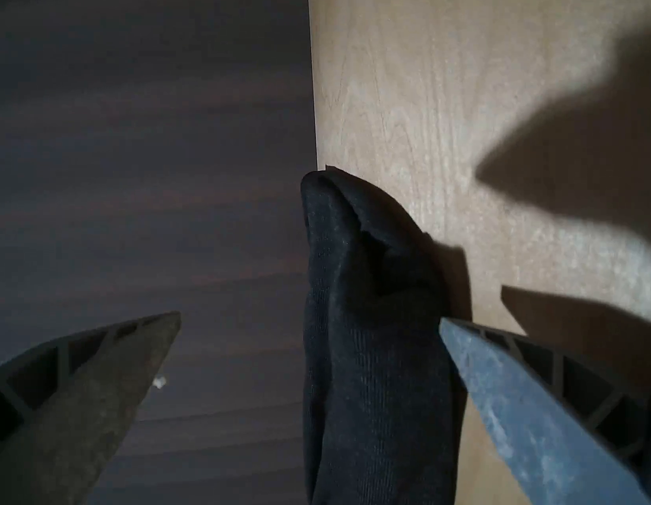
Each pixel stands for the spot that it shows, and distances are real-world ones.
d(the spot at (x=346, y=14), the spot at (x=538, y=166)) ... 7.5in
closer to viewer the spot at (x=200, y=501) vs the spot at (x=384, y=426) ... the spot at (x=384, y=426)
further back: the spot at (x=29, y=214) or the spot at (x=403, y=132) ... the spot at (x=29, y=214)
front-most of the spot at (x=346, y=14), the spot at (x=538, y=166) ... the spot at (x=538, y=166)
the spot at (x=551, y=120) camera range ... 3.6in
